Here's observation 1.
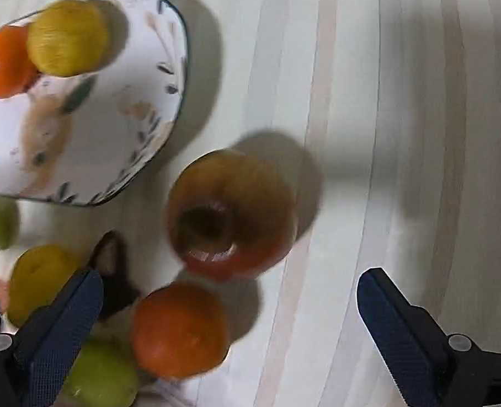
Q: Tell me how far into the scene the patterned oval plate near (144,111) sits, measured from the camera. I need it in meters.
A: The patterned oval plate near (144,111) sits about 0.207 meters away.
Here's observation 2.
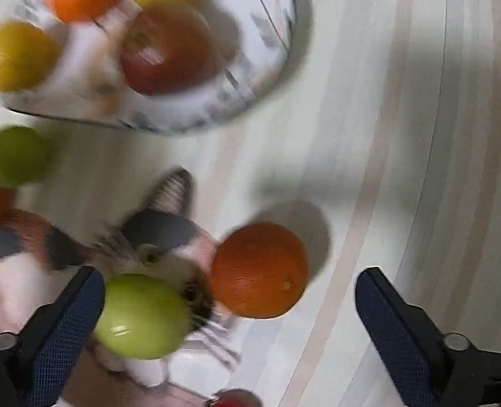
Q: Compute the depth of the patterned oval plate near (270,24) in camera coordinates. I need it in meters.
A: I'd estimate 0.201 meters.
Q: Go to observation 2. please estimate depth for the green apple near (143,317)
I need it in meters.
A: About 0.177 meters from the camera.
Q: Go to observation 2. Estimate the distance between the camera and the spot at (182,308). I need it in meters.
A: Estimated at 0.196 meters.
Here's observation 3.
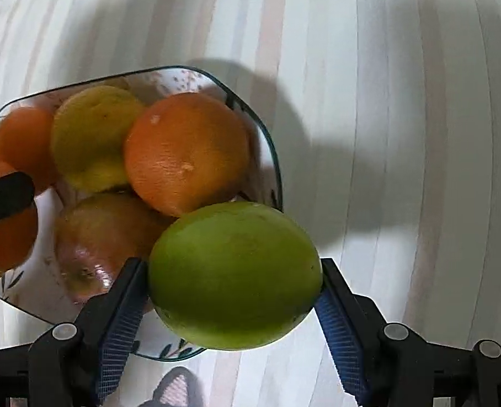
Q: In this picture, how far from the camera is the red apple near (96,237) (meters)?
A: Somewhere near 0.134 meters.
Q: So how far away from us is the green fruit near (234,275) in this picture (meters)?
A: Maybe 0.092 meters.
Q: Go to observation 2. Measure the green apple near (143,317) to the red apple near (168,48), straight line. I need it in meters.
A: It's about 0.149 meters.
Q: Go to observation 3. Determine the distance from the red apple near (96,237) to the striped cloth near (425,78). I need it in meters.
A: Somewhere around 0.180 meters.
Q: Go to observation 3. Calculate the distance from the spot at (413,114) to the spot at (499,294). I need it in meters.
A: Around 0.107 meters, point to point.
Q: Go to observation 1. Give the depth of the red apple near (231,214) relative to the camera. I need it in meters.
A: Its depth is about 0.142 meters.
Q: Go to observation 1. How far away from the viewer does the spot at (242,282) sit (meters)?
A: Close to 0.199 meters.
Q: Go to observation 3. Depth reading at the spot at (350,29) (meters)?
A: Looks like 0.170 meters.
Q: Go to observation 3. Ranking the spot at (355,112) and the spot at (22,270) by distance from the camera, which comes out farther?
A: The spot at (22,270), by depth.
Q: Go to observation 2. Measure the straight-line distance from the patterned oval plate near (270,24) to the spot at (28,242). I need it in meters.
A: ~0.261 meters
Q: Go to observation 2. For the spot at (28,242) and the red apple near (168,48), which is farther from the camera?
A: It would be the spot at (28,242).
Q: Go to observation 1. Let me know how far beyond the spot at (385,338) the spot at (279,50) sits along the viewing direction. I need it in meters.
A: I'd say 0.107 meters.
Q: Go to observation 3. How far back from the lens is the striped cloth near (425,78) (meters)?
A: The depth is 0.158 meters.
